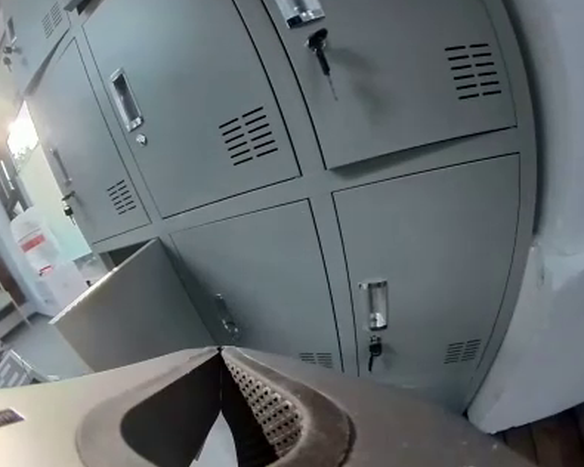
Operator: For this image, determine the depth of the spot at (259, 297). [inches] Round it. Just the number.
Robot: 16
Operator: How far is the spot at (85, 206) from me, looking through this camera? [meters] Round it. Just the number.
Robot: 0.38
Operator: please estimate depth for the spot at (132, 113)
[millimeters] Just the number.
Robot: 273
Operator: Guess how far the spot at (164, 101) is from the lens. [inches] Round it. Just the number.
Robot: 10
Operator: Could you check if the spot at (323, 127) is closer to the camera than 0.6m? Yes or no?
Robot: yes
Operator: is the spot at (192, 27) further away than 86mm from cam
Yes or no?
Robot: yes
